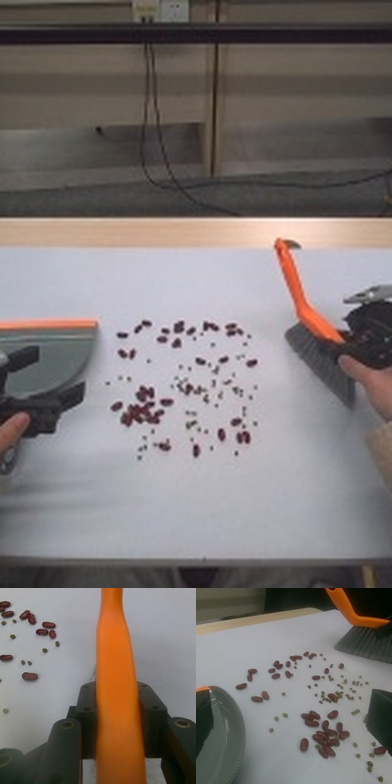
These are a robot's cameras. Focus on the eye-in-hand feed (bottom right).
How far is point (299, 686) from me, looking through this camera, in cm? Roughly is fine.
28 centimetres

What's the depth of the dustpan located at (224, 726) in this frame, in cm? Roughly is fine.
19 centimetres

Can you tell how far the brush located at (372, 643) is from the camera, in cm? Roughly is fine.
44 centimetres

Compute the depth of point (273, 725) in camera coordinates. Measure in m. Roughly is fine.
0.21 metres

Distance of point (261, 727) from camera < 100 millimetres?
Nope

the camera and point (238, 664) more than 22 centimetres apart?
Yep

